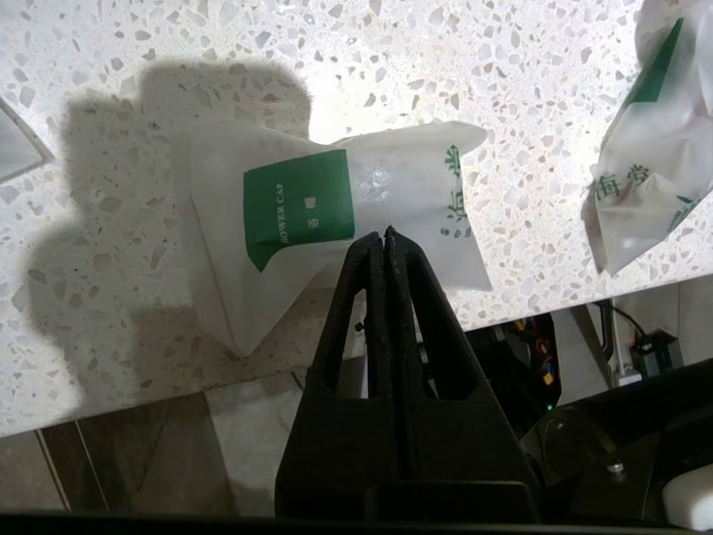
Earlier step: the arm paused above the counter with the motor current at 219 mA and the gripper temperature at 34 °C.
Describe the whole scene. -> A black gripper reaches over a pale speckled countertop toward a whitish packet with a green label that reads as a shower cap. Another whitish packet with green markings lies at the right, and part of a pale item shows at the left edge. Below the counter edge are a tiled floor and some dark equipment with cables.
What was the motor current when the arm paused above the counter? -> The motor current was 219 mA.
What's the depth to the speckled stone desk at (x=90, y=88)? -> 13.1 cm
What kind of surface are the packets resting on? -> They are resting on a pale, speckled stone-like countertop.
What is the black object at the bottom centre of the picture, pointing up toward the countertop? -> a robot gripper
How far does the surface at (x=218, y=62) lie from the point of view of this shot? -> 13.5 cm
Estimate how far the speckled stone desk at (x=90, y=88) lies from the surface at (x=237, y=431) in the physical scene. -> 114.0 cm
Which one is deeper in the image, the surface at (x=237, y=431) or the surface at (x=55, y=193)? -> the surface at (x=237, y=431)
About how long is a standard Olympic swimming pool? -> A standard Olympic swimming pool is 50 metres long.
